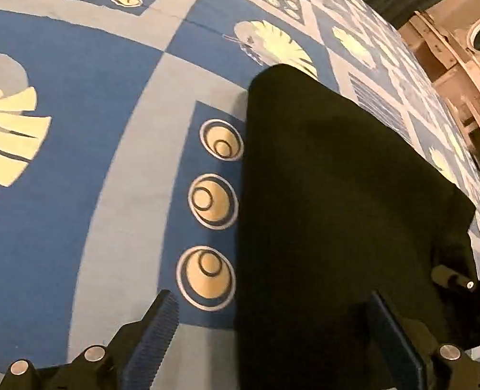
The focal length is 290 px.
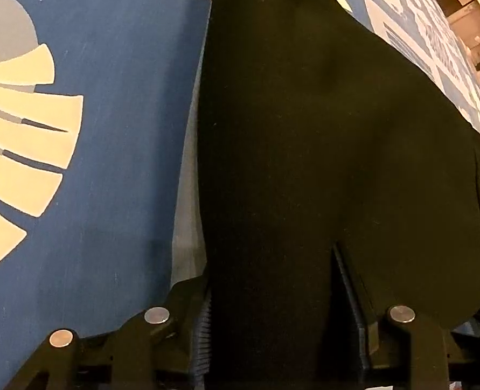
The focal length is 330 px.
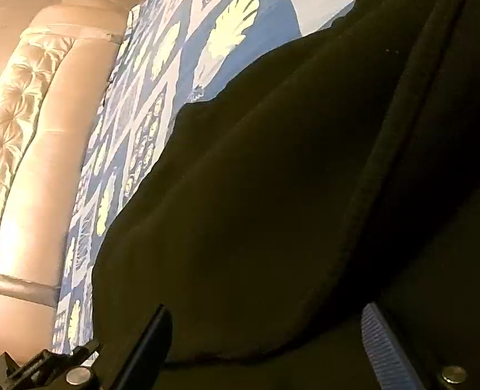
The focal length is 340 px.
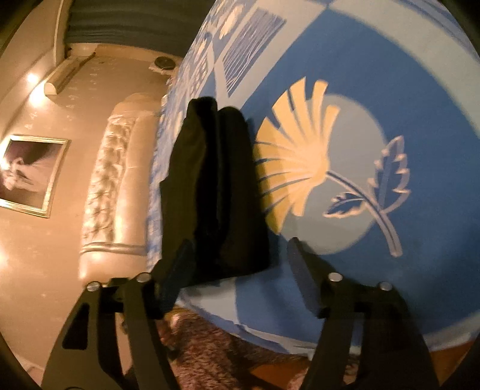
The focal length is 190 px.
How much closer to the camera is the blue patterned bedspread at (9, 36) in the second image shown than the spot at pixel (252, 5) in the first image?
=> 26.6 cm
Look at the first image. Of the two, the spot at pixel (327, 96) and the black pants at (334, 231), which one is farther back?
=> The spot at pixel (327, 96)
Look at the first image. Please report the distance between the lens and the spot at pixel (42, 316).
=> 9.4 cm
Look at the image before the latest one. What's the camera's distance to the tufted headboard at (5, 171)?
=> 112.4 cm
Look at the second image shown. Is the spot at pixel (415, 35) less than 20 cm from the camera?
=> No
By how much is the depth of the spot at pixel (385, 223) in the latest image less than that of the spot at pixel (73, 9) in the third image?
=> 145.8 cm
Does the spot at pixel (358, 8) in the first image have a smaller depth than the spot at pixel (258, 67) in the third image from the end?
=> No
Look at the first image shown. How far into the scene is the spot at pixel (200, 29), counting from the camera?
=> 25.3 cm
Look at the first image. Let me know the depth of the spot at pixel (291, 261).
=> 13.8 cm
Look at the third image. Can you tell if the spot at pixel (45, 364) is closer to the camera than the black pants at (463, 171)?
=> No
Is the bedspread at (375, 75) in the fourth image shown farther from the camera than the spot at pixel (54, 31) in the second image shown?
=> No
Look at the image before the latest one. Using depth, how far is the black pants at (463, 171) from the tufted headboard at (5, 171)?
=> 143.7 cm
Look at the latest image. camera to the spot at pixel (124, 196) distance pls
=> 118.2 cm
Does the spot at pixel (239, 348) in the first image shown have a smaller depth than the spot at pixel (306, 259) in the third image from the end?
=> No
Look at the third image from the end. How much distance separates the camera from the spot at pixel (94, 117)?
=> 11.4 cm
